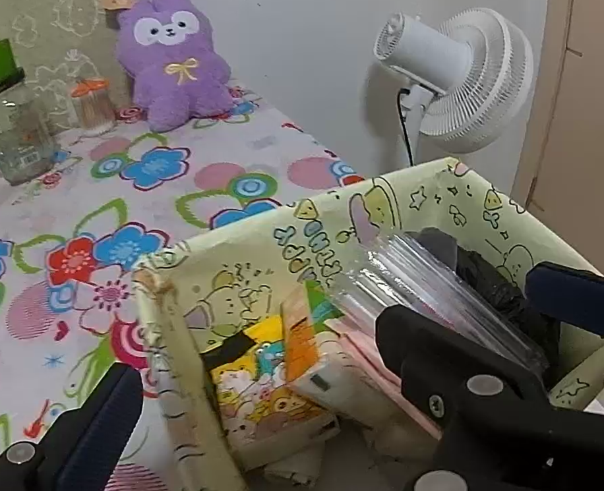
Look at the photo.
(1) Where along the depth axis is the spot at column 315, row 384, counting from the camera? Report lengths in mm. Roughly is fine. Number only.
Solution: 164
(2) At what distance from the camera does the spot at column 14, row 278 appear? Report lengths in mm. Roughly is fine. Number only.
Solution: 314
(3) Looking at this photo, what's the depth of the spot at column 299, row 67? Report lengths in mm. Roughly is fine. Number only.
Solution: 714
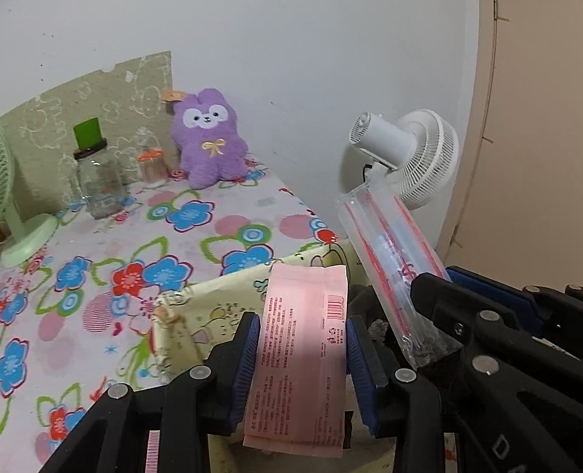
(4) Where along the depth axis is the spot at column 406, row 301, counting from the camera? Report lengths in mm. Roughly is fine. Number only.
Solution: 125
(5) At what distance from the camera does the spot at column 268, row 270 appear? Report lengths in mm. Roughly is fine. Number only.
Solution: 189
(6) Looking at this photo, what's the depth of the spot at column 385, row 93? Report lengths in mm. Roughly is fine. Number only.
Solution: 739
